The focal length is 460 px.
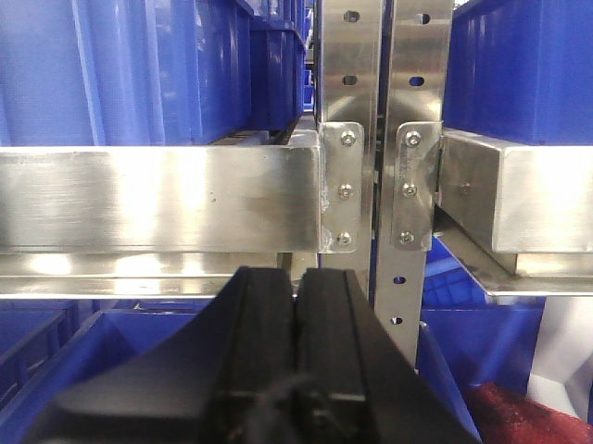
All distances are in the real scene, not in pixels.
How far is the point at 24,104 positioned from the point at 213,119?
0.196 metres

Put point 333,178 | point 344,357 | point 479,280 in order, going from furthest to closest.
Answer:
point 333,178 → point 479,280 → point 344,357

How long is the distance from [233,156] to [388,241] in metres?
0.222

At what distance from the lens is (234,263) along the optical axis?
1.025 ft

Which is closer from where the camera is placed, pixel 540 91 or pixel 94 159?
pixel 94 159

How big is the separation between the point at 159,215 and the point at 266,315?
20.1 centimetres

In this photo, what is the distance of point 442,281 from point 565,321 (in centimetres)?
25.2

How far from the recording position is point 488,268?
1.112 feet

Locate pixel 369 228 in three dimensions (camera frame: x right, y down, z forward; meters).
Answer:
(0.079, 0.028, 0.431)

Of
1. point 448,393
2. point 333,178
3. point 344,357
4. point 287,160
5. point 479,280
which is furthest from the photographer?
point 448,393

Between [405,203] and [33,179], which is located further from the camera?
[405,203]

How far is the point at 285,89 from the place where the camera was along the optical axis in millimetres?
734

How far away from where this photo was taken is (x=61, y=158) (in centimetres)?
26.9

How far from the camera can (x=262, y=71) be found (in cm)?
70.5

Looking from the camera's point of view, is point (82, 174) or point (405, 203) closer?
point (82, 174)

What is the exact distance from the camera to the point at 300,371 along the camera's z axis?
76mm

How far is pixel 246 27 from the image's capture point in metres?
0.624

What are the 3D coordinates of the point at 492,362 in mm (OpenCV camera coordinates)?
(457, 364, 1015)

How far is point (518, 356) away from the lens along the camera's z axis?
39.77 inches

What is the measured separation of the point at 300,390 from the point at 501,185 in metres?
0.248

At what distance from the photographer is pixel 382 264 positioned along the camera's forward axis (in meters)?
0.445

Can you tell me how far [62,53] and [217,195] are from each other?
0.444ft

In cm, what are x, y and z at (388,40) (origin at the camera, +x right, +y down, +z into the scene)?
(8.5, -13.1, 37.9)
